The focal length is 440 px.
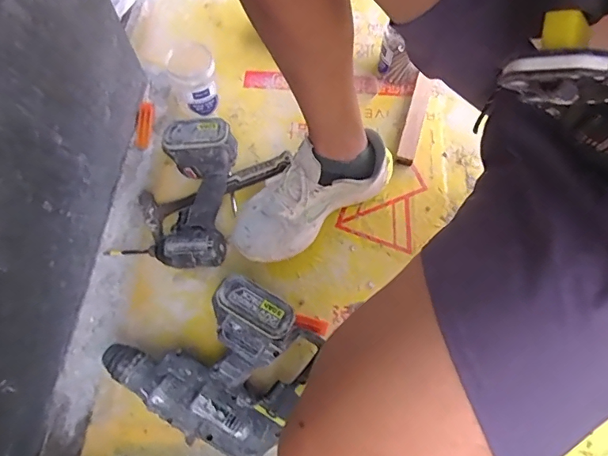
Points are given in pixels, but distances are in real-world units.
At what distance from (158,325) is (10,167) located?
290 mm

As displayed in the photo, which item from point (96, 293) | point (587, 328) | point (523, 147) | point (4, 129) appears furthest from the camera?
point (96, 293)

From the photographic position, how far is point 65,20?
1.873 feet

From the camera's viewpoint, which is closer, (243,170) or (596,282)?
(596,282)

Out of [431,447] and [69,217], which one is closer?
[431,447]

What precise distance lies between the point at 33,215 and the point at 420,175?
583 mm

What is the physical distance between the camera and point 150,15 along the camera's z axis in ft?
3.002

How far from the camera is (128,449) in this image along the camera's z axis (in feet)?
1.947

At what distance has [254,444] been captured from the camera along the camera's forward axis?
557 mm

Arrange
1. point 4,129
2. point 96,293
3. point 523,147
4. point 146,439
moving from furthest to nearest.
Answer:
point 96,293 → point 146,439 → point 4,129 → point 523,147

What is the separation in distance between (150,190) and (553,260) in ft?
2.038

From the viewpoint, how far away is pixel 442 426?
316mm

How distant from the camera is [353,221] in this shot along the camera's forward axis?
73.4cm

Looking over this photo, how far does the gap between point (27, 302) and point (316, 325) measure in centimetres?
37.9

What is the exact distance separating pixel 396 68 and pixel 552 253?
58.4 centimetres

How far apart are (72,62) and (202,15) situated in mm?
375

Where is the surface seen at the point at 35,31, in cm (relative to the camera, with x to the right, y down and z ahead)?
(-31.5, -23.1, 51.2)

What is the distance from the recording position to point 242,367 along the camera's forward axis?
1.910ft

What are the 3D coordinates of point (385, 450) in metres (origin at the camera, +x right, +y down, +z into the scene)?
(0.060, 0.162, 0.325)

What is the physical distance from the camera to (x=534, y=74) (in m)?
0.161

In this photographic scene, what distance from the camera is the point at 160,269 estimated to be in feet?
2.267

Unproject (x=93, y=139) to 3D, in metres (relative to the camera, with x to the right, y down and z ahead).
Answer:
(-0.321, -0.135, 0.668)

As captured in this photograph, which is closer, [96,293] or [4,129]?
[4,129]
